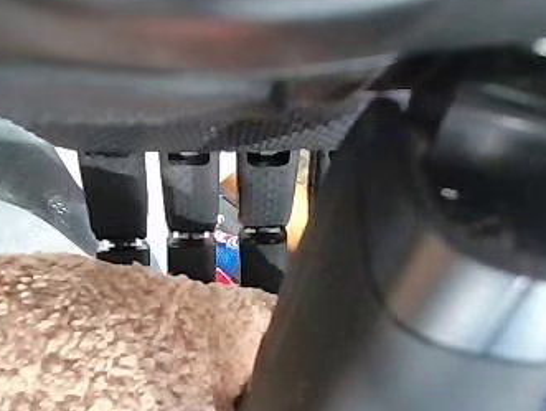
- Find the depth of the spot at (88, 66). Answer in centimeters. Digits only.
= 6.9
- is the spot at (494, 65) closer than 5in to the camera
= yep
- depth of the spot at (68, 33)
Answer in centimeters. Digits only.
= 6.6
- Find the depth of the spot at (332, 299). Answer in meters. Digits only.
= 0.067
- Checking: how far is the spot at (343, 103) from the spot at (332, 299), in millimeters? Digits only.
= 26
